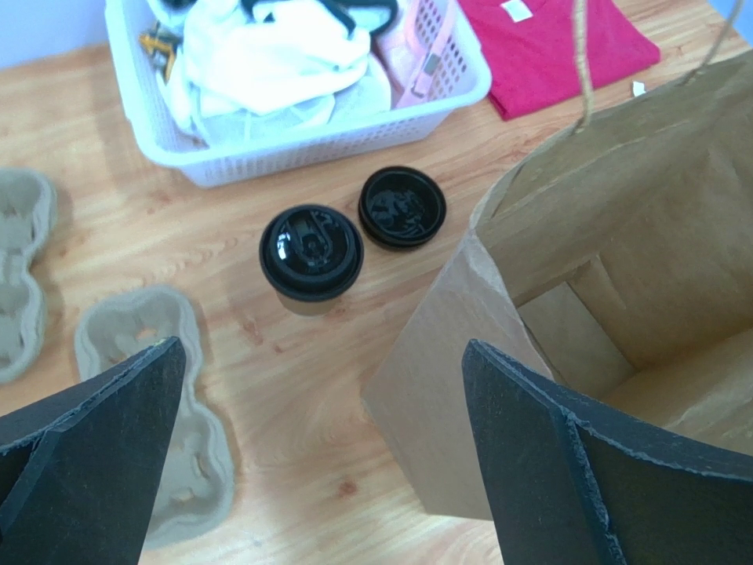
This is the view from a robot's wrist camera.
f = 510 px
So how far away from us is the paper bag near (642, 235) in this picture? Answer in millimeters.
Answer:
Somewhere near 419 mm.
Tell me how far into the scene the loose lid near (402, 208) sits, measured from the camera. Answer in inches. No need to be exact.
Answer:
I'd estimate 21 in.
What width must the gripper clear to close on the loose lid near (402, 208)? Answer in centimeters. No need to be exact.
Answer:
9 cm or so.
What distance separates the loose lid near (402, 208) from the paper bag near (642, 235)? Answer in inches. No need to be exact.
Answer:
Just about 9 in.
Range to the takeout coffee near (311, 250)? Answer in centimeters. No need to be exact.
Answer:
Around 42 cm.
